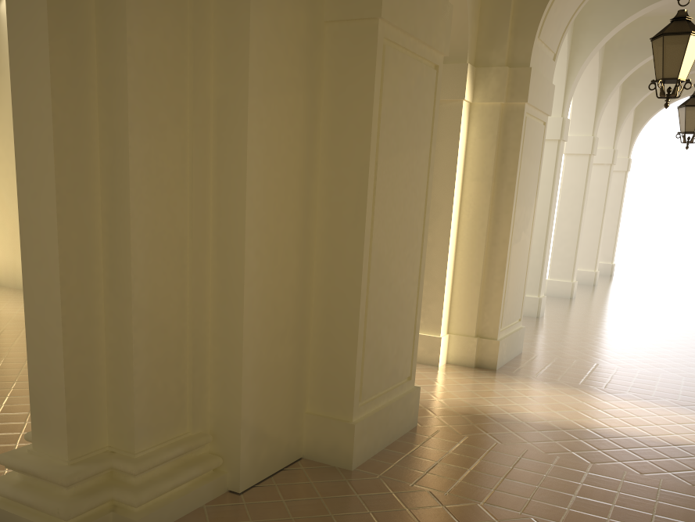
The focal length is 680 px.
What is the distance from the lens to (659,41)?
7.15 m

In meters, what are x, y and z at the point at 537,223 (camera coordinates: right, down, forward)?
(3.91, -0.74, 14.54)

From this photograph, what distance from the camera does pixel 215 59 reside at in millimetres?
4931

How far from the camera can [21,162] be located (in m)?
4.29

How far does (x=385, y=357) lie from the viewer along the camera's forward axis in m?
6.22

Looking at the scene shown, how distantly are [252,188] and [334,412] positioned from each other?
2.08 metres

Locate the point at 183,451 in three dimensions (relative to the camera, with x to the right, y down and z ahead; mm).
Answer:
(-1190, 1370, 4784)

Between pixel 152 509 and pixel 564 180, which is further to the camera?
pixel 564 180

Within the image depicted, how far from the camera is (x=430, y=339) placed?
9694 millimetres

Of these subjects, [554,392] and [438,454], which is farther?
[554,392]

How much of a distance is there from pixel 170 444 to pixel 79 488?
710mm

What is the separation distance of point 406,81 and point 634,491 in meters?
3.93

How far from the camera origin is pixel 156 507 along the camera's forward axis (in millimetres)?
4455

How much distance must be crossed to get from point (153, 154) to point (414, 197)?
104 inches

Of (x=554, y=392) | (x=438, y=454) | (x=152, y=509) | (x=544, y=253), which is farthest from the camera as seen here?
(x=544, y=253)

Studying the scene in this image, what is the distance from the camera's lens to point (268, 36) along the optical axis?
16.3ft

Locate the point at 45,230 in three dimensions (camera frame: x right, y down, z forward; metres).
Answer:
(-1.85, -0.18, 4.24)

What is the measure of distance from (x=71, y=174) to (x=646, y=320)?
1368 cm

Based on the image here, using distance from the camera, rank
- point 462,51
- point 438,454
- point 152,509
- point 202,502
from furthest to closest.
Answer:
point 462,51
point 438,454
point 202,502
point 152,509

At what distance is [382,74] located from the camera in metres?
5.61

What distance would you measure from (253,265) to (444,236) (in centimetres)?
500

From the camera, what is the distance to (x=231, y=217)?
4.95 metres

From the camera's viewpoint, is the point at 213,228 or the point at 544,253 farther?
the point at 544,253
